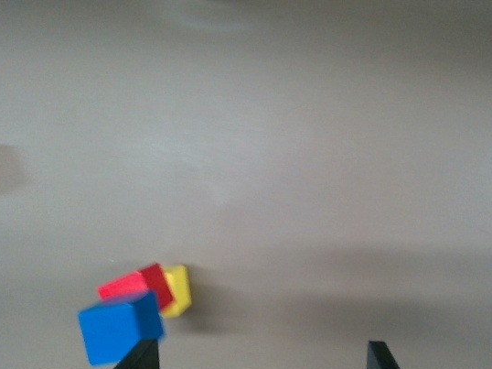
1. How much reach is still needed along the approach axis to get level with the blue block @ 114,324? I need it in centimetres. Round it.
Around 14 centimetres.
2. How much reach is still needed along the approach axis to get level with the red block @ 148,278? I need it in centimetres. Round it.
Around 20 centimetres.
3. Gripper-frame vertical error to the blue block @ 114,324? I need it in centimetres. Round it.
5 centimetres down.
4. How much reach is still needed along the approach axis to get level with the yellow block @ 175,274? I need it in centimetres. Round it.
Around 26 centimetres.
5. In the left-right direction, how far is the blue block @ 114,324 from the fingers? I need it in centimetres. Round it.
14 centimetres left.
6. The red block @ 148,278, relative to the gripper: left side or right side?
Left.
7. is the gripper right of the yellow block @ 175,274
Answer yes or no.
Yes.
